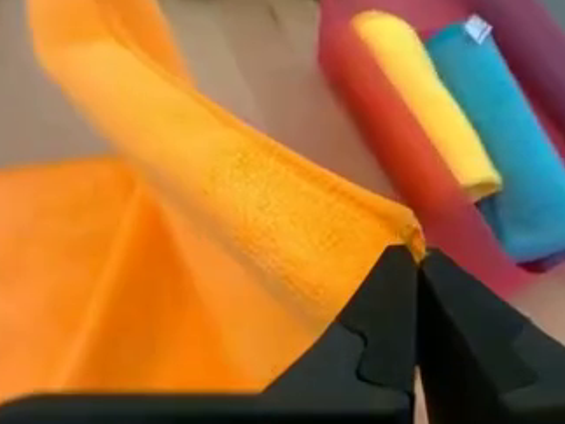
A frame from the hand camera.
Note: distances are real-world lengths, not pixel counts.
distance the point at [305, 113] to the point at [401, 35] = 9.0 cm.
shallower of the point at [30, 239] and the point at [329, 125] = The point at [30, 239].
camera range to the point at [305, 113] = 41.4 cm.
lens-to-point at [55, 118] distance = 37.6 cm.
